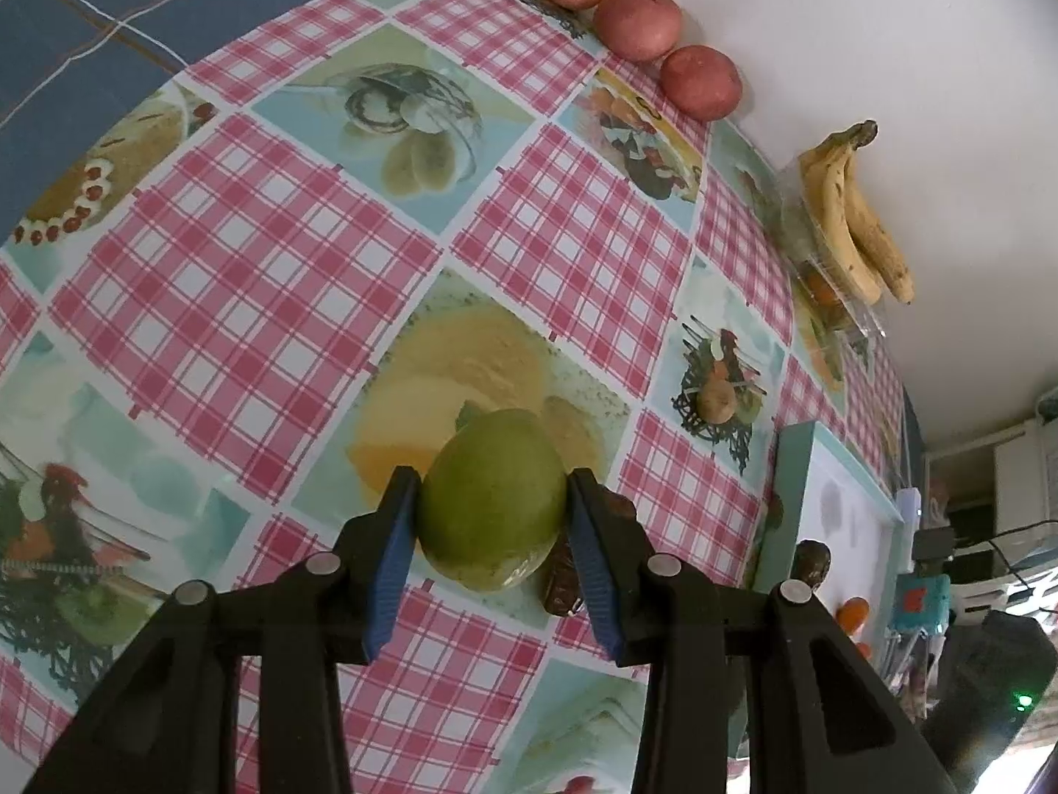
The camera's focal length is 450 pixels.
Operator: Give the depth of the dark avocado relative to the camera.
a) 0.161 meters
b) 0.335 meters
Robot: a
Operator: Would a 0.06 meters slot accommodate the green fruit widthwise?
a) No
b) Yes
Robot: b
